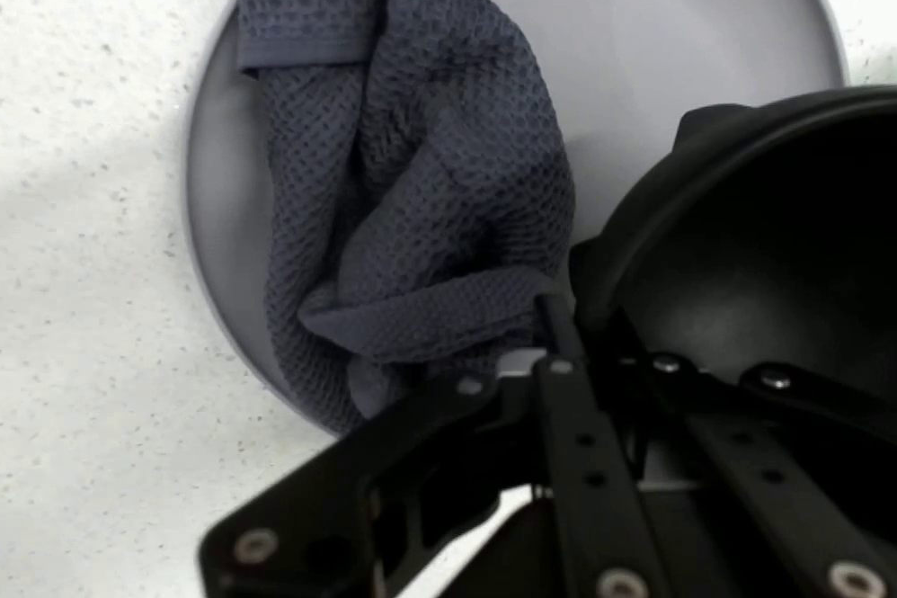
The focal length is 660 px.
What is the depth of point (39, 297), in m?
0.268
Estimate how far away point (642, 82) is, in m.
0.257
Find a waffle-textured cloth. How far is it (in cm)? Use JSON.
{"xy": [418, 164], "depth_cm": 21.4}
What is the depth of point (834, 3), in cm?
25.6
